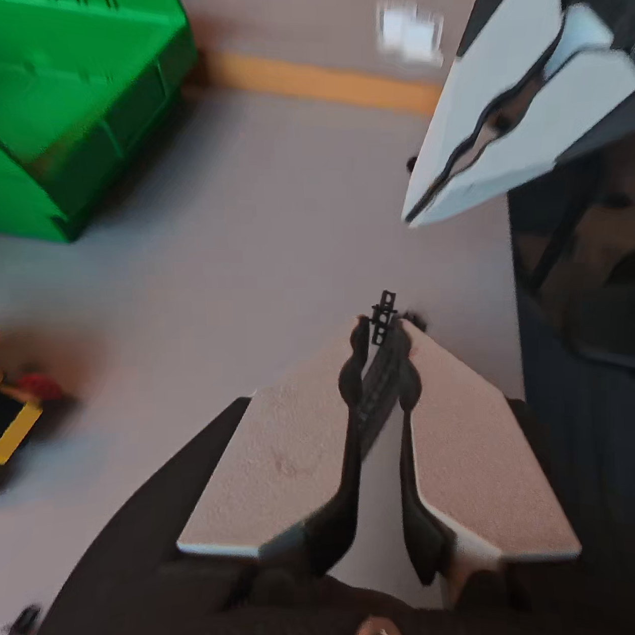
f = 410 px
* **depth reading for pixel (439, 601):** 15 cm
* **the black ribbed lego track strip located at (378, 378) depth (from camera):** 22 cm
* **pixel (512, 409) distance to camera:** 8 cm
